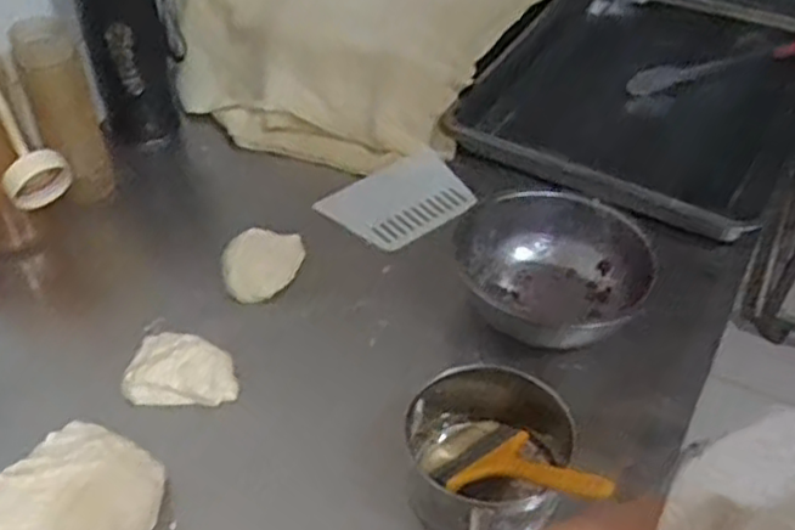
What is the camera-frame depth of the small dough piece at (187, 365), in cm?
75.8
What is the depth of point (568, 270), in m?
0.787
